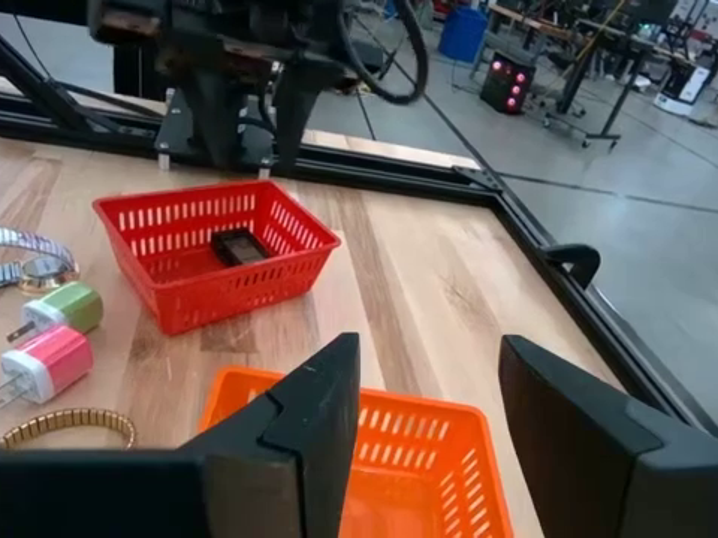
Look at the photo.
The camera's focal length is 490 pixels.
I'd like to know how much farther the point at [666, 226] is than the point at [320, 76] from where the camera is. Tell me briefly. Answer: Approximately 309.0 centimeters.
what is distance of the point at [670, 148] to the camera
Tell me briefly. Answer: 509.9 centimeters from the camera.
How far away does the point at [328, 441] sit from the point where this was shot? Answer in a sentence. Answer: It's 7.6 centimeters away.
How far is the point at [465, 422] to the point at [280, 150]? Tell me briefly. Answer: Close to 21.4 centimeters.
farther from camera: the point at [280, 150] than the point at [465, 422]? (yes/no) Answer: yes
How far apart, point to point, are the point at [328, 441] and the point at [670, 148]? Answer in a sentence. Answer: It comes to 622.3 centimeters.
Estimate how far from the lens the point at [702, 142] is. Answer in a sentence. Answer: The point at [702, 142] sits about 529.6 centimeters away.
